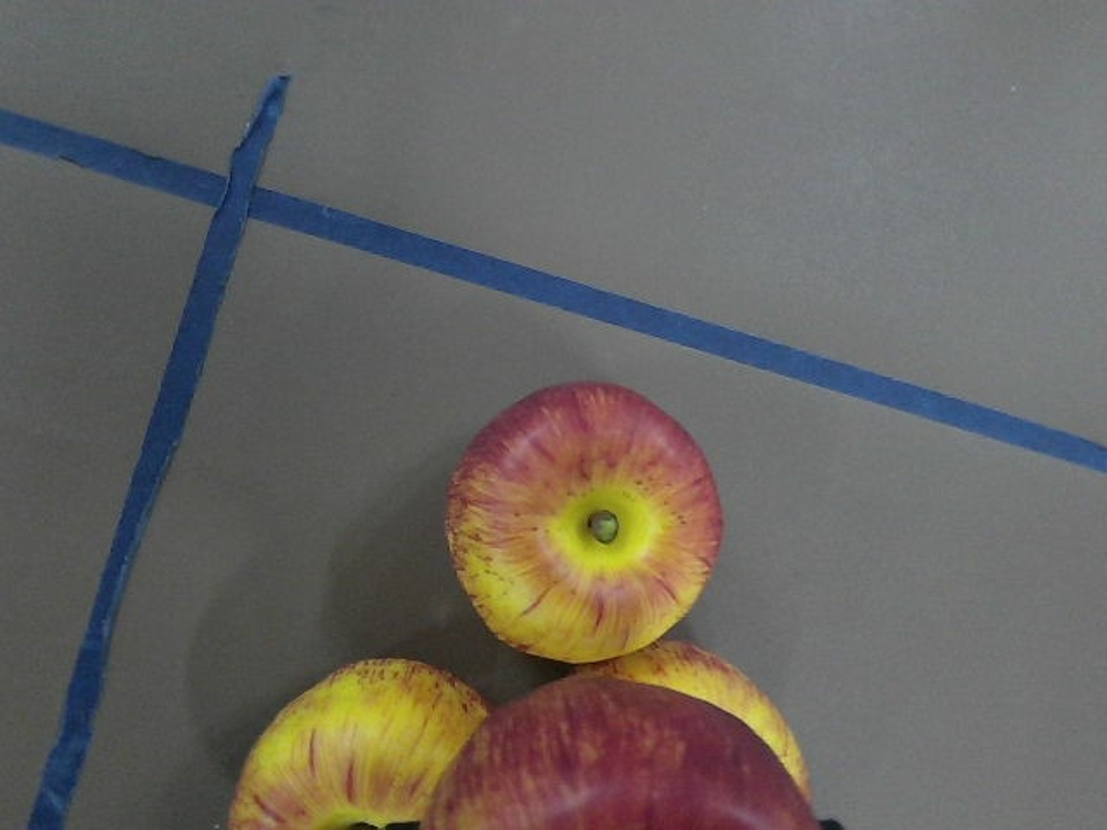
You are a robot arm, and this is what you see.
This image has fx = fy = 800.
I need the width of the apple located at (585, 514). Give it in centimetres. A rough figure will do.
7 cm wide.

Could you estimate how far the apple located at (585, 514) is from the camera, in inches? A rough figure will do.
That's 8 in.

